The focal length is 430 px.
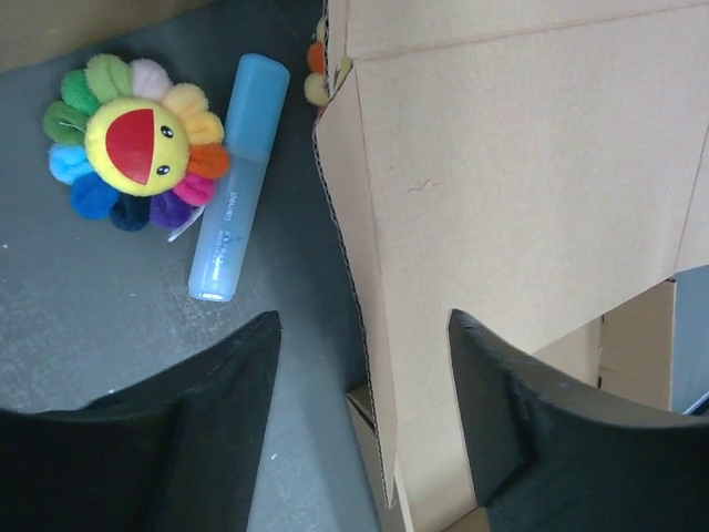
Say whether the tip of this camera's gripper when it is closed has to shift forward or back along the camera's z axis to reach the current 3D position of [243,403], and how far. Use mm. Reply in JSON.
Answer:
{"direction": "back", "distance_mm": 42}

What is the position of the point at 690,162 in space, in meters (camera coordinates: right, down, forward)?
(0.220, -0.069, 0.284)

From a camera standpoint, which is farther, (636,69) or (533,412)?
(636,69)

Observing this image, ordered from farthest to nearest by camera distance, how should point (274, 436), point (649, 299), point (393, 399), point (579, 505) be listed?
1. point (649, 299)
2. point (274, 436)
3. point (393, 399)
4. point (579, 505)

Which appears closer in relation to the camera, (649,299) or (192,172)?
(192,172)

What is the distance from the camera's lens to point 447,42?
0.16 m

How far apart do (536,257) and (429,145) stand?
104mm

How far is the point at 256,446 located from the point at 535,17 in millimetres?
193

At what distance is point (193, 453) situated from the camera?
0.254 feet

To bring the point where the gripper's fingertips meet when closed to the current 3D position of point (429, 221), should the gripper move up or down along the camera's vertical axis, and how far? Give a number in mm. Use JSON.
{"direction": "up", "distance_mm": 39}

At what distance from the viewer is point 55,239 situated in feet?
0.62

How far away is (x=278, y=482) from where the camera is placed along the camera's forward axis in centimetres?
28.2

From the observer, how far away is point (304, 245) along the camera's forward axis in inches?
9.59

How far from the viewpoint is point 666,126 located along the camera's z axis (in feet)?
0.83

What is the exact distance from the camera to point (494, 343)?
0.368 feet

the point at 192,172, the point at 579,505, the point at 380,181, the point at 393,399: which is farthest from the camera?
the point at 393,399

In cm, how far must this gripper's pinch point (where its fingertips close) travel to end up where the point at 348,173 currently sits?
5.2

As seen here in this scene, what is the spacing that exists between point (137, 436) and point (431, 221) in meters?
0.15

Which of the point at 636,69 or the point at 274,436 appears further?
the point at 274,436

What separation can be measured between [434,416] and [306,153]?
21.9 cm

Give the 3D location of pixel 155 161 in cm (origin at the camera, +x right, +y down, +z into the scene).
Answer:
(-8.6, -4.4, 18.0)

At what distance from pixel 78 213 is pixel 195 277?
56 millimetres

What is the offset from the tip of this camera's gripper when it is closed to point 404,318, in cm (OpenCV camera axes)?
(2.0, 0.5, 5.3)

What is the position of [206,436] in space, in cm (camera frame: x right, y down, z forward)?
(-3.0, 3.3, 8.4)

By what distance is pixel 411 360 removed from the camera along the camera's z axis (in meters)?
0.21

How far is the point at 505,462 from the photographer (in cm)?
9.0

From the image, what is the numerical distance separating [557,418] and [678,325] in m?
0.54
